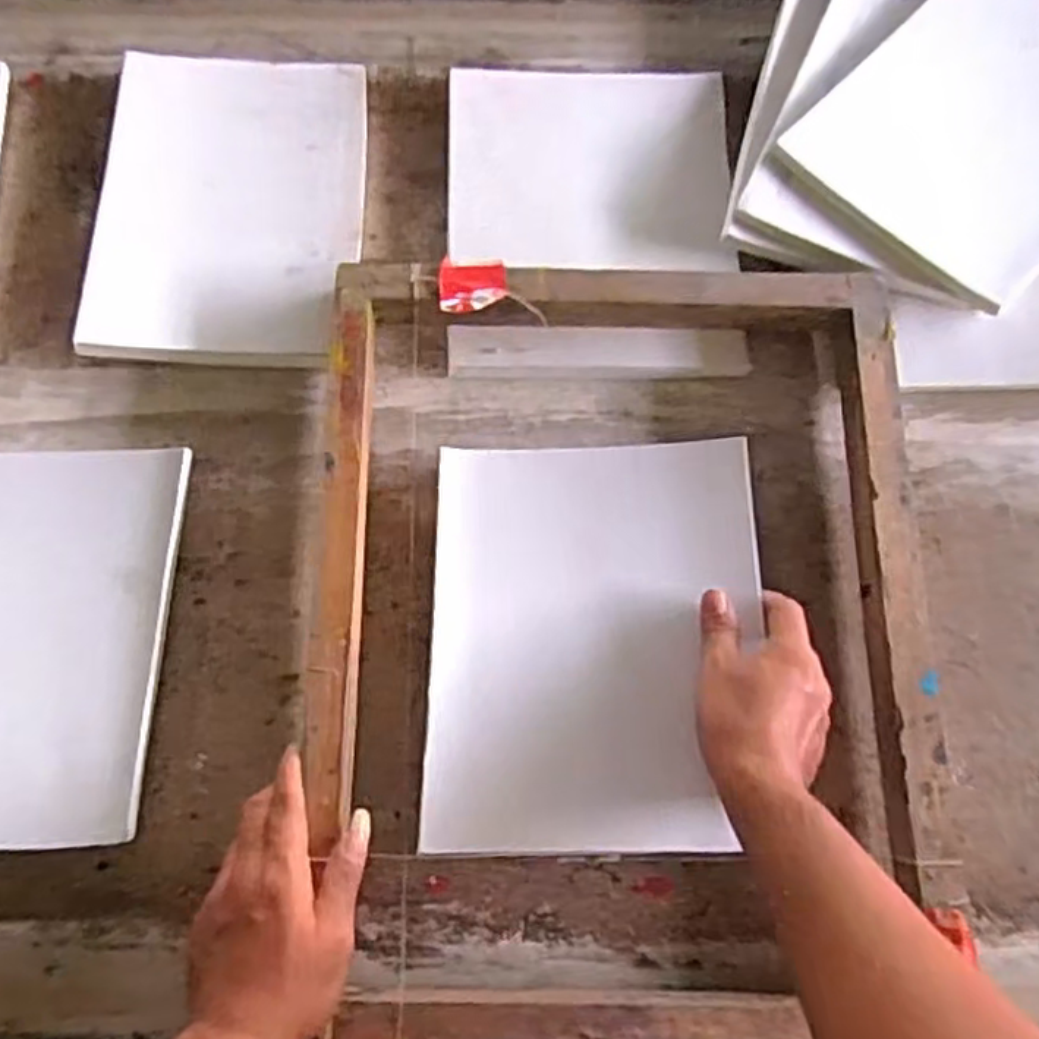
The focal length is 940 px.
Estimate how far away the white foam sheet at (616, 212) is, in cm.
74.4
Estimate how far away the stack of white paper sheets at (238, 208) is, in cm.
74.4
